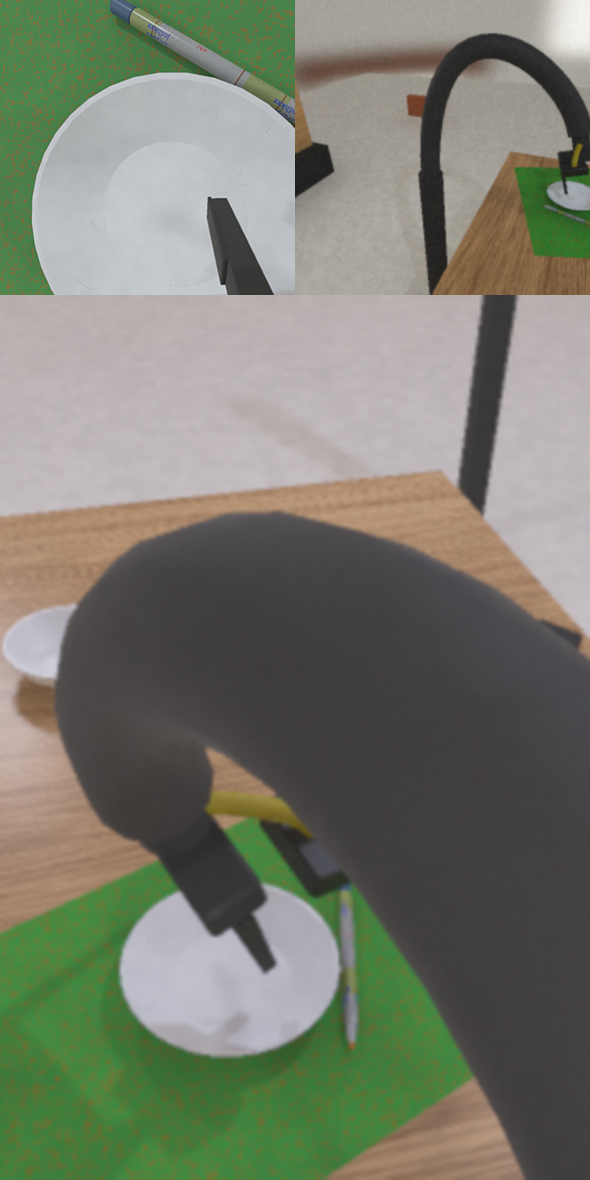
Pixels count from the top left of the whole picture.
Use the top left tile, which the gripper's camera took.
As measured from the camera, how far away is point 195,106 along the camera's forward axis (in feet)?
0.345

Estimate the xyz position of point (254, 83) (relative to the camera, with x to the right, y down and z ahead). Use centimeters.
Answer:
(5.3, -3.1, 10.2)

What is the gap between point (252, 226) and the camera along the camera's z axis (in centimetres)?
10.9

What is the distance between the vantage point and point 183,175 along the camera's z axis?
0.393ft

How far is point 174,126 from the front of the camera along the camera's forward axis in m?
0.116

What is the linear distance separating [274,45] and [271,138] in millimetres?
52

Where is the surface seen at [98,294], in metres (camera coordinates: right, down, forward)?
(-0.027, 0.083, 0.126)

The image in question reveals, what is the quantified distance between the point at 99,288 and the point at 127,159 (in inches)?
2.93

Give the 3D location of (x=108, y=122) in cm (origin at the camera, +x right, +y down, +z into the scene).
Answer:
(-2.0, -1.3, 11.9)

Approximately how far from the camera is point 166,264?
12.5 cm

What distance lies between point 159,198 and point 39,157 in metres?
0.085

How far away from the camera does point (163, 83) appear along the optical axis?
4.08 inches

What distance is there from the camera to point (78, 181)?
0.426ft

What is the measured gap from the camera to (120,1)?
121 mm

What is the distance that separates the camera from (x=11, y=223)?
0.161 meters
